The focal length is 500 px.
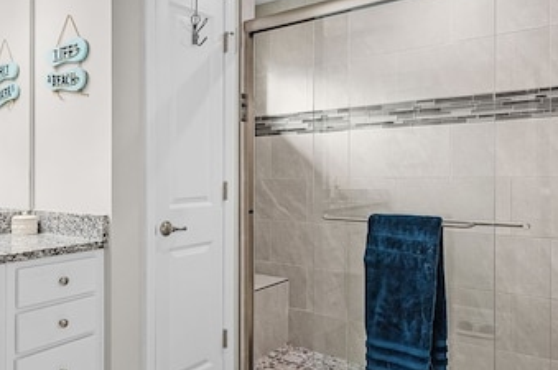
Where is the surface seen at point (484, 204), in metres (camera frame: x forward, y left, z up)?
(2.21, -0.86, -0.08)

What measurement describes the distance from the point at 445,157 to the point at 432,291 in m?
0.59

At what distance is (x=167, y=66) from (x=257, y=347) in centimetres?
168

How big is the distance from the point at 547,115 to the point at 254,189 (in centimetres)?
143

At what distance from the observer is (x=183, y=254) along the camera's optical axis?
94.6 inches

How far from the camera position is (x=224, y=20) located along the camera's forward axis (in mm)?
2618

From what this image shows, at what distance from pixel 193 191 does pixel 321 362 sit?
1.25 metres

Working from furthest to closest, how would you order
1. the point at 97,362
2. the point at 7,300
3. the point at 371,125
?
the point at 371,125, the point at 97,362, the point at 7,300

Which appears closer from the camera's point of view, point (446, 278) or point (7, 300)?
point (7, 300)

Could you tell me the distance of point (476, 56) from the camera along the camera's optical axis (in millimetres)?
2240

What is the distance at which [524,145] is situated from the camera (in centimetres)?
222

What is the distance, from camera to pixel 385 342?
2329 millimetres

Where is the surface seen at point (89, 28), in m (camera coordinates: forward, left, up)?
(2.08, 0.82, 0.68)

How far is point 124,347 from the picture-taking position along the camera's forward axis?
2.12 meters

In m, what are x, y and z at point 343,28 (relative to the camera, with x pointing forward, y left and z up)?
(2.52, -0.31, 0.78)

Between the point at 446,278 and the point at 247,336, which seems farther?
the point at 247,336

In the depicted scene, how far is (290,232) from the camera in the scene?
295cm

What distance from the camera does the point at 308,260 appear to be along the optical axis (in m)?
2.90

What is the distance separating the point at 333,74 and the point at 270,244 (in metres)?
1.03

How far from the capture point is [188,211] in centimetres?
242

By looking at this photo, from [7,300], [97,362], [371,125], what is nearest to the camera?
[7,300]

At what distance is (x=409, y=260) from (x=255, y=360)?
118cm
